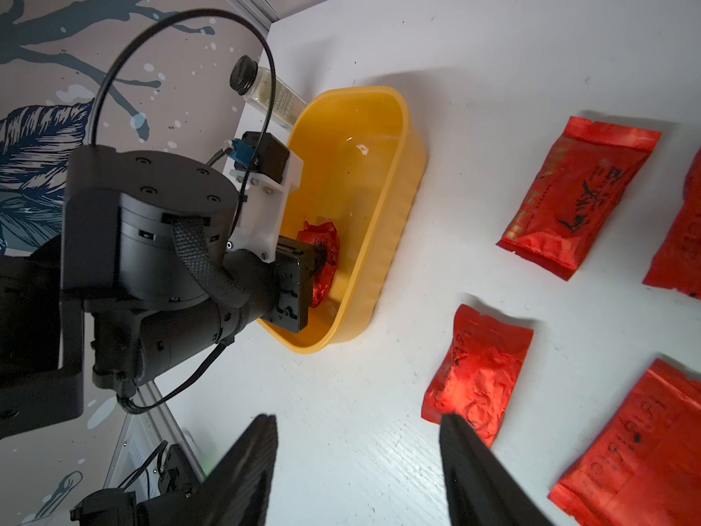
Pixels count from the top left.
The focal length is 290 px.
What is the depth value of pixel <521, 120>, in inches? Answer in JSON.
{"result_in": 10.0}
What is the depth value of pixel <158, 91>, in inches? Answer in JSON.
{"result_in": 21.1}
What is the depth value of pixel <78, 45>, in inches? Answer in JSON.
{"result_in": 17.9}
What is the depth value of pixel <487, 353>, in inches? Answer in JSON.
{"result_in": 8.4}
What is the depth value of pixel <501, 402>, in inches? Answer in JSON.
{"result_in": 8.1}
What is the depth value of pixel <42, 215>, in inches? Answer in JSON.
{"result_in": 18.8}
